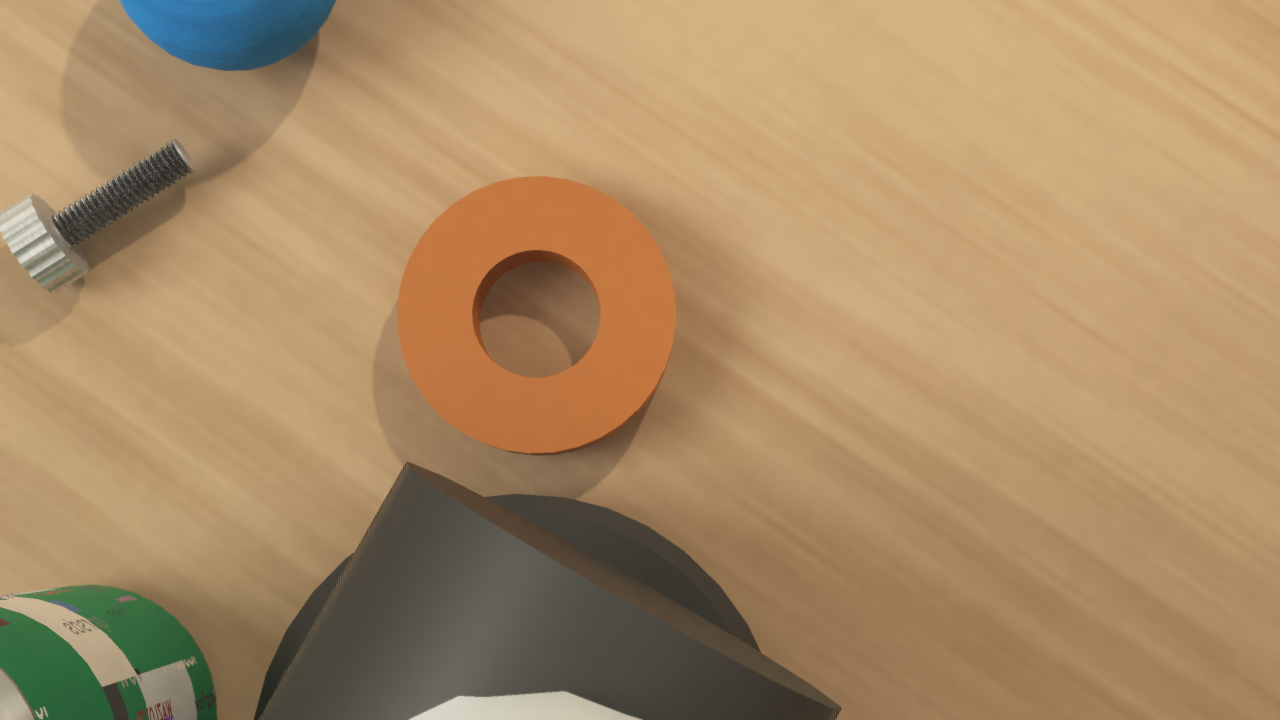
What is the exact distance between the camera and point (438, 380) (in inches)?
15.46

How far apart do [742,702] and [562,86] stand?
0.671 feet

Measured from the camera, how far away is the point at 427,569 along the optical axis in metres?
0.269

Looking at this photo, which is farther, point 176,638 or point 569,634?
point 176,638

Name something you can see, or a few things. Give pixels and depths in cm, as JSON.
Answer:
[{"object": "bolt", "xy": [64, 231], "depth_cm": 40.0}]

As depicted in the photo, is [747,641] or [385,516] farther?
[747,641]

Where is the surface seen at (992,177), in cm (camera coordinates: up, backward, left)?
(4.8, -41.7, -9.3)

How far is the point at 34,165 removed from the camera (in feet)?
1.368

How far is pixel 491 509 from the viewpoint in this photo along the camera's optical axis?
30.6 centimetres

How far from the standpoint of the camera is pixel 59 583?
0.407 m

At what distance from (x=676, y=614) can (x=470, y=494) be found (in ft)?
0.160

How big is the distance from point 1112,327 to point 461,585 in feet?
0.713

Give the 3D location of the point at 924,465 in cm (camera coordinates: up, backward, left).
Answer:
(-2.7, -41.0, -7.3)

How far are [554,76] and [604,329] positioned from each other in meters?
0.073

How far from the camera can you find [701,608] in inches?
14.64

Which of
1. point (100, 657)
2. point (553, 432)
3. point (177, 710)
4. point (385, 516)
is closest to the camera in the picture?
point (385, 516)

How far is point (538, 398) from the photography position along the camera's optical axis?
15.45 inches

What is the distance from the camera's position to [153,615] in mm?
389
